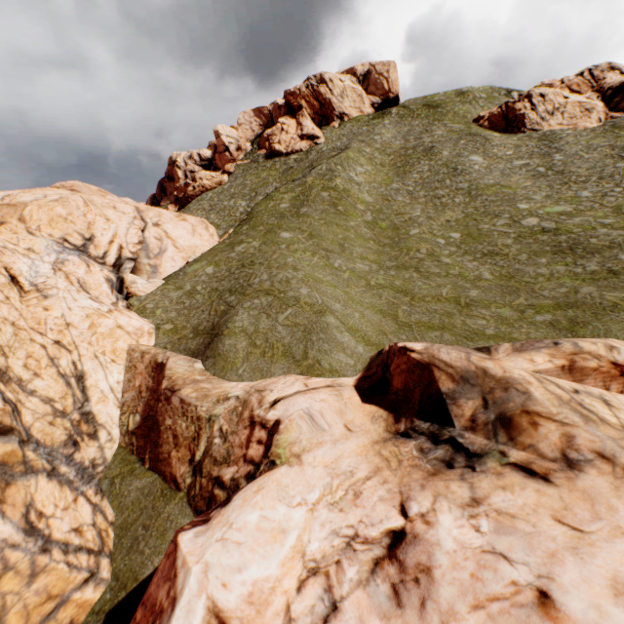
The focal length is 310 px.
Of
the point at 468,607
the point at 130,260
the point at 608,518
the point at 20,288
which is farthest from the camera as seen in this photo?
the point at 130,260

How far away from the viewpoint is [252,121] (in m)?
74.7

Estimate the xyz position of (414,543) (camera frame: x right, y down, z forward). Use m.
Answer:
(2.30, 5.18, 6.97)

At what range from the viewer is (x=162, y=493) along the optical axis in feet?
39.2

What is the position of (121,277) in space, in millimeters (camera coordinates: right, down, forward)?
(-13546, -2460, 22172)

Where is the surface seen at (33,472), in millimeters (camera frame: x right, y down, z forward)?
(-8943, 5153, 10023)

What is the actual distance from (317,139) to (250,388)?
61915mm

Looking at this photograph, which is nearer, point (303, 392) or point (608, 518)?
point (608, 518)

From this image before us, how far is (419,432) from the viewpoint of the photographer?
10.5 metres

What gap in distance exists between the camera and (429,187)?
1406 inches

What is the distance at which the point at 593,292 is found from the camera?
17125 mm

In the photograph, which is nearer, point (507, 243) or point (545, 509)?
point (545, 509)

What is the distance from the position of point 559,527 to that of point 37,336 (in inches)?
724

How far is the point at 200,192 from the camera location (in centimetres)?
5981

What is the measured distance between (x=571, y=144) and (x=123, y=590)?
52.7 meters

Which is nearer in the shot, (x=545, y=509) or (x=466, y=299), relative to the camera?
(x=545, y=509)

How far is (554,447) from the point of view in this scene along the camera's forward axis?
814 cm

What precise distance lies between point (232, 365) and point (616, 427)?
1425cm

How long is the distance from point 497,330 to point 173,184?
83.2m

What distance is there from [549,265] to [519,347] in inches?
458

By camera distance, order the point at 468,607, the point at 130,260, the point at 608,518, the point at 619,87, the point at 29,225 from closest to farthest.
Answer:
the point at 468,607
the point at 608,518
the point at 29,225
the point at 130,260
the point at 619,87

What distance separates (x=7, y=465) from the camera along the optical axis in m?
9.30

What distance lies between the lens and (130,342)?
1822 cm
